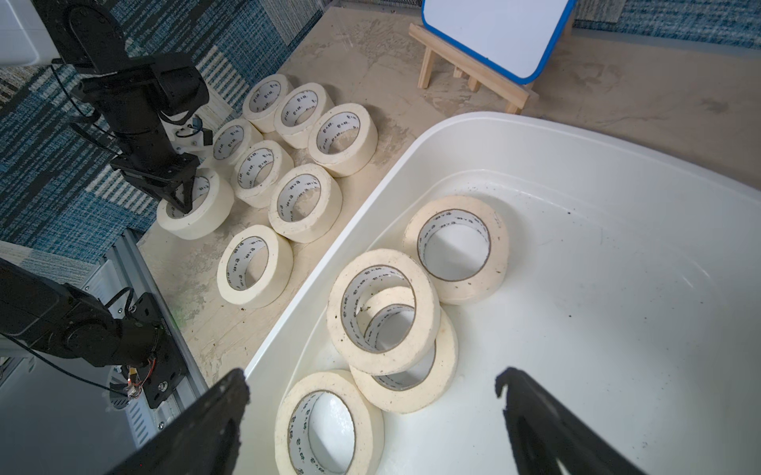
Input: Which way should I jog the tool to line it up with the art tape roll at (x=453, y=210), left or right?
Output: right
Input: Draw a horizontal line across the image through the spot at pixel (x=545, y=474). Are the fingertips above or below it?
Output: above
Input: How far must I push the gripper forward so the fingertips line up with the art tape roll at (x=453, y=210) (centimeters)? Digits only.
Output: 24
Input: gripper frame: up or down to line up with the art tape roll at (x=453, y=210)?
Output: down
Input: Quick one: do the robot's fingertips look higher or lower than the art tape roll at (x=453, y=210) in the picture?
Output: lower
